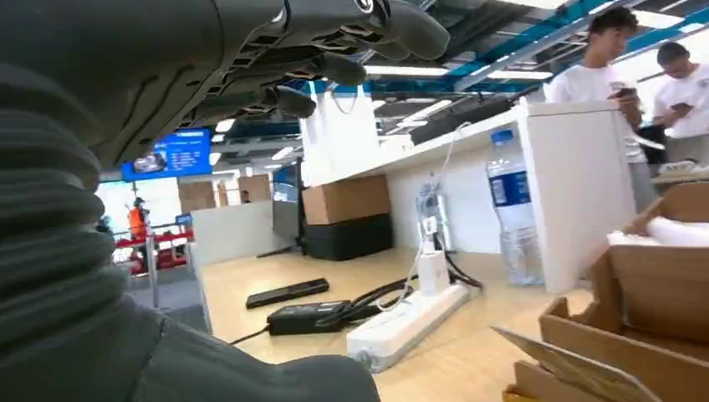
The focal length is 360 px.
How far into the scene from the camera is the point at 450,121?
69.2cm

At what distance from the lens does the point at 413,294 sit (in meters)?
0.474

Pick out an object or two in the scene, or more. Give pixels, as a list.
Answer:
- power strip [409, 322]
- phone [287, 292]
- water bottle [511, 208]
